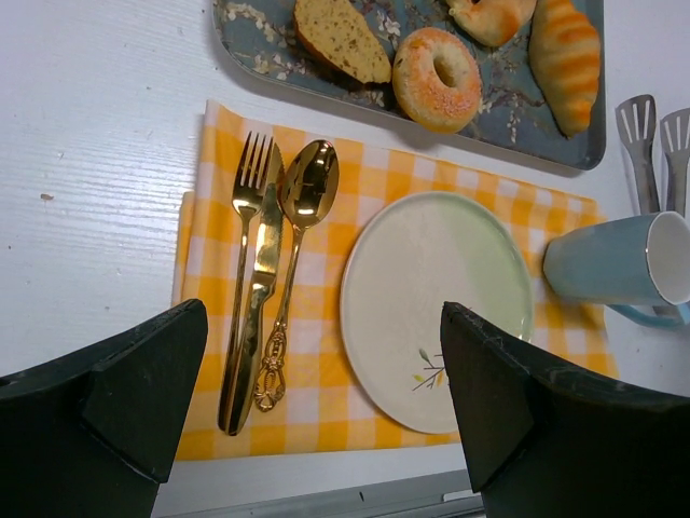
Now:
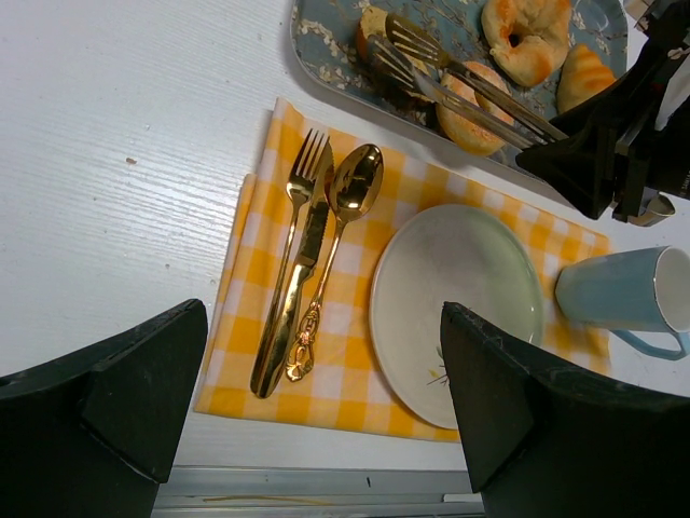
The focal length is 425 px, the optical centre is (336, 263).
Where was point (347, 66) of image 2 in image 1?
[287, 51]
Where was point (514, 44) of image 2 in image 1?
[475, 1]
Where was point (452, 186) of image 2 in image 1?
[420, 170]
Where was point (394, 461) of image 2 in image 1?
[385, 473]
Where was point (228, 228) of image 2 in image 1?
[171, 256]
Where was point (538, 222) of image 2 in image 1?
[519, 197]
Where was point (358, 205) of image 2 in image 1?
[314, 211]
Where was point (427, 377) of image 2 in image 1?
[411, 382]
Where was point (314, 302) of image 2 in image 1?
[278, 323]
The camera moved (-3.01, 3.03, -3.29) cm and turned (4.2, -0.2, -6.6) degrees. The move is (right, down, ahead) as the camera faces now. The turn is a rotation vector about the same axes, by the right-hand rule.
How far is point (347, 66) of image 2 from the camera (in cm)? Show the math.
Match in image 1: (287, 51)
Lens distortion: small
Corrected for the turn = (287, 51) rotated by (-4.2, 0.2, 6.6) degrees = (312, 85)
Disparity in x = 312 - 347 = -35 px
Pixels from centre = 312 - 336 = -24 px
Depth = (focal length · move right - pixels from centre · move ahead) / disparity = (425 · (-3.01) - (-24) · (-3.29)) / (-35) = (-1279.25 - 78.96) / (-35) = -1358.21 / (-35) = 38.8 cm
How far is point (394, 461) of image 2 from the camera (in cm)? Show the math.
Match in image 1: (385, 473)
Lens distortion: small
Corrected for the turn = (385, 473) rotated by (-4.2, 0.2, 6.6) degrees = (361, 518)
Disparity in y = 518 - 461 = 57 px
Pixels from centre = 518 - 263 = 255 px
Depth = (focal length · move down - pixels from centre · move ahead) / disparity = (425 · 3.03 - 255 · (-3.29)) / 57 = (1287.75 - (-838.95)) / 57 = 2126.7 / 57 = 37.3 cm
